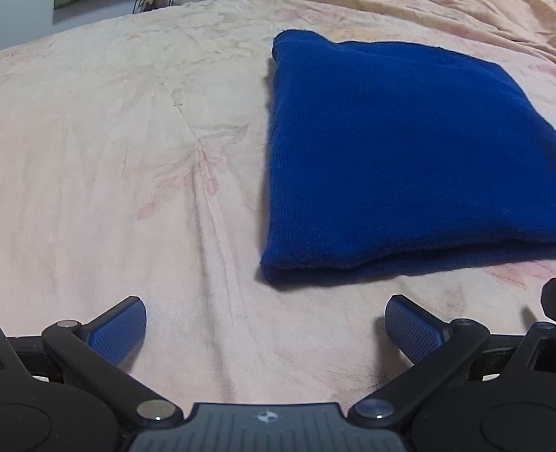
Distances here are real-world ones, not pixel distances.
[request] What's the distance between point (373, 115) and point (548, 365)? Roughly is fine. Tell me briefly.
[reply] About 18 cm apart.
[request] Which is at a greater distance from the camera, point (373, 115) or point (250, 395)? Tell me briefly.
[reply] Point (373, 115) is farther.
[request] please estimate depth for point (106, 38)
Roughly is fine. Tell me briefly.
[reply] That's 49 cm.
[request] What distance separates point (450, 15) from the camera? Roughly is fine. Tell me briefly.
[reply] The camera is 46 cm from point (450, 15).
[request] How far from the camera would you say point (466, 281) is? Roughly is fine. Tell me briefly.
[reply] The camera is 17 cm from point (466, 281).
